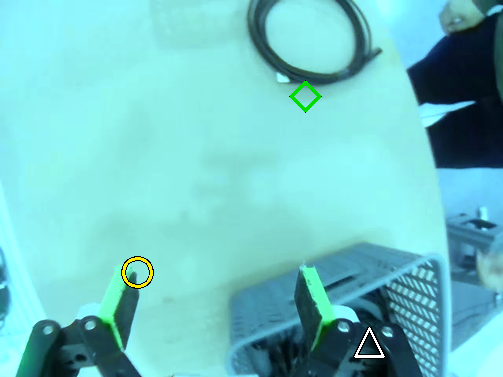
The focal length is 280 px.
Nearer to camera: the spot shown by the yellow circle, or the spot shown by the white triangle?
spot shown by the white triangle

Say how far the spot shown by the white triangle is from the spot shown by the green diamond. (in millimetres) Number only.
301

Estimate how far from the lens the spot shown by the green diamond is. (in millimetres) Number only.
331

